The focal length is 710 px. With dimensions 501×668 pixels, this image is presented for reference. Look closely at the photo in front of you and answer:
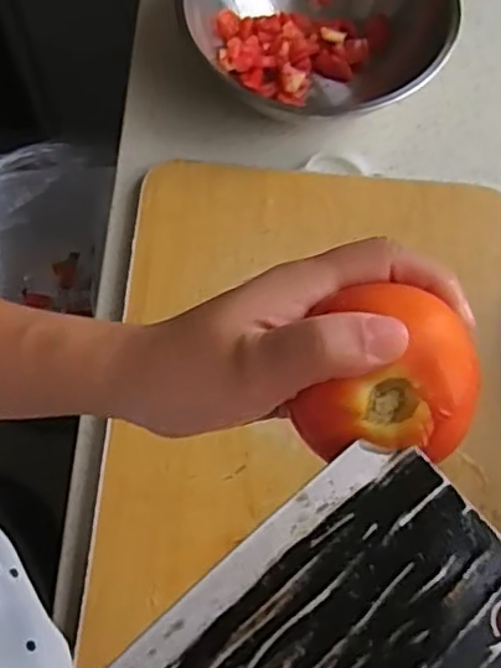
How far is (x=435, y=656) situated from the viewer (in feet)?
0.721

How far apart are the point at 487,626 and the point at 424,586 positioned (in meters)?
0.022

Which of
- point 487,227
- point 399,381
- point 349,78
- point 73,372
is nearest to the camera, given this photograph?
point 399,381

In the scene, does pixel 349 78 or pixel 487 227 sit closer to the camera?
pixel 487 227

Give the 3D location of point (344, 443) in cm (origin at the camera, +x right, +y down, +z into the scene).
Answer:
(3.1, 3.5, 23.8)

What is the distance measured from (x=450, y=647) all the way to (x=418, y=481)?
4.8 cm

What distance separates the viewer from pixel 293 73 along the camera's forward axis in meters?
0.600

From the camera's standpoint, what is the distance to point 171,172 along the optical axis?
0.567 m

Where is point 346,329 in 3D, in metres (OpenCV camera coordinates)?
(0.030, -0.002, 0.223)

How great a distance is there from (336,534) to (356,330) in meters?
0.064

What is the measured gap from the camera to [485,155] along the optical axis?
0.605 metres

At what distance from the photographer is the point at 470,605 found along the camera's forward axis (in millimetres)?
225

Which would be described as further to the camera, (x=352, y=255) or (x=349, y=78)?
(x=349, y=78)

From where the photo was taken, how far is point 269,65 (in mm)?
595

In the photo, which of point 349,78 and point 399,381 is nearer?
point 399,381

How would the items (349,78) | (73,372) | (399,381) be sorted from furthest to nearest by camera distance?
(349,78) → (73,372) → (399,381)

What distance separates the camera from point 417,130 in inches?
23.82

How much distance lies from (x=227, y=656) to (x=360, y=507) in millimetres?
59

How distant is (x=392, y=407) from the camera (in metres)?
0.238

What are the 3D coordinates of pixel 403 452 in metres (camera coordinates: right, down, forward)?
(0.050, 0.038, 0.237)

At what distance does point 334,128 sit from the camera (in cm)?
59.0

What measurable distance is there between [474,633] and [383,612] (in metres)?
0.028

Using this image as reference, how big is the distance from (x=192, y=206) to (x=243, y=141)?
74 millimetres
